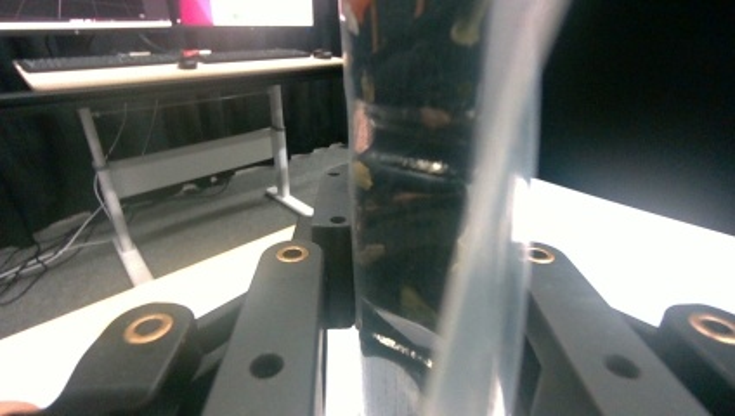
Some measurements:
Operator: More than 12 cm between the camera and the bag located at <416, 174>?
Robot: no
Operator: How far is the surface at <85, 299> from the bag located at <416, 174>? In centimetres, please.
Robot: 169.5 cm
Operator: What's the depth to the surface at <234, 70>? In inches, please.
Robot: 45.0 in
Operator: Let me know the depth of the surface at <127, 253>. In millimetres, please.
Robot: 1513 mm
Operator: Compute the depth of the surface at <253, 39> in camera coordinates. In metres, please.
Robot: 1.789 m
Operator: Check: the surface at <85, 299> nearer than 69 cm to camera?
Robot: no
